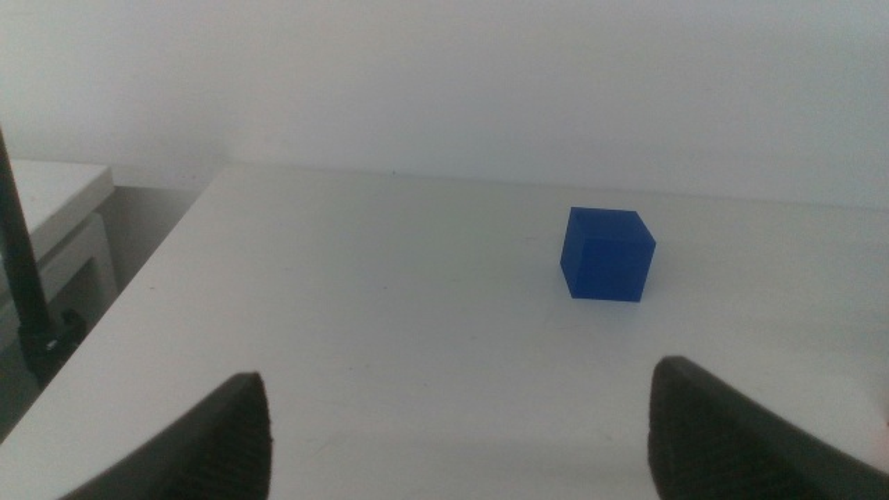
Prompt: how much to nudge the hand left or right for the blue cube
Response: 0.111 metres right

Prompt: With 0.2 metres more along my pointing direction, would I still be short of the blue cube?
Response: yes

